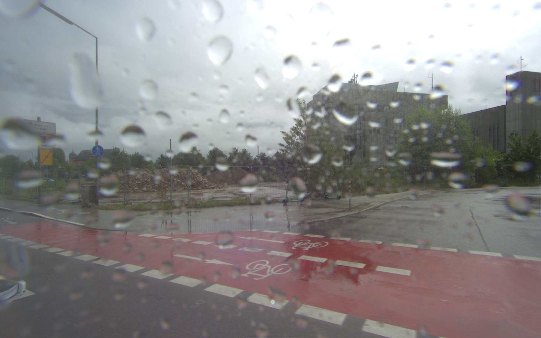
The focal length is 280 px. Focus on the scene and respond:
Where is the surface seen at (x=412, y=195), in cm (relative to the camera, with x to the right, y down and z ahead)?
(978, 143, 1912)

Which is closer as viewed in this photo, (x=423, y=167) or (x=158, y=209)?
(x=158, y=209)

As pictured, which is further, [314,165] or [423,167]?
[423,167]

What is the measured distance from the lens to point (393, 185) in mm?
21735

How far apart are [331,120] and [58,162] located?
65672 mm

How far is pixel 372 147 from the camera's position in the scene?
77.0 m

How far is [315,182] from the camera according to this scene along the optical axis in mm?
18049

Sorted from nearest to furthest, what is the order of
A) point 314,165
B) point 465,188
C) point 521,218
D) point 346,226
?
point 346,226, point 521,218, point 314,165, point 465,188

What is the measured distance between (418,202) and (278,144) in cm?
891

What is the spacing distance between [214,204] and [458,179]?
25.0 meters

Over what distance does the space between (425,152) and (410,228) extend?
2411 centimetres

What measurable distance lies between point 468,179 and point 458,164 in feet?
11.3

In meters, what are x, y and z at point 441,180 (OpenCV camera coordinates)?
(17.00, 0.59, 27.53)

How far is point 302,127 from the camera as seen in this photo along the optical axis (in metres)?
17.5

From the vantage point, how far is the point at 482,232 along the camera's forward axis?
707 centimetres

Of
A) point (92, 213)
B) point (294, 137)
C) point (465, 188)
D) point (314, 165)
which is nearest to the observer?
point (92, 213)

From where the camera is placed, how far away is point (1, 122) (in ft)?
53.1

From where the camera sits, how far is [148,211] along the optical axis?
13.0 metres

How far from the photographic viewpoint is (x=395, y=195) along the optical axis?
19.6 meters

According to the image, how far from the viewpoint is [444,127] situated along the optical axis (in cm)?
2941

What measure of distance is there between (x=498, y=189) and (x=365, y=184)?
12187mm

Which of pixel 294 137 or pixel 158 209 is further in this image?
pixel 294 137

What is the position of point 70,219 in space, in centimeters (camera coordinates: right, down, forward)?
(-763, 165, 1052)
